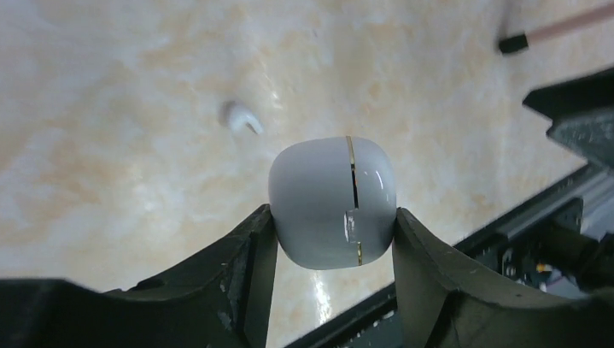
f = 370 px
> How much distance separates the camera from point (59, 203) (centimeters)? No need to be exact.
Looks like 23 cm.
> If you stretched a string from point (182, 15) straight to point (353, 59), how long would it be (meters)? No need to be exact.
Looks like 0.13 m.
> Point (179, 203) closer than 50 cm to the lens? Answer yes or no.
yes
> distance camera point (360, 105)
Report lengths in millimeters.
Estimated at 313 mm.
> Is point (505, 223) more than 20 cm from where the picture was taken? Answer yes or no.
yes
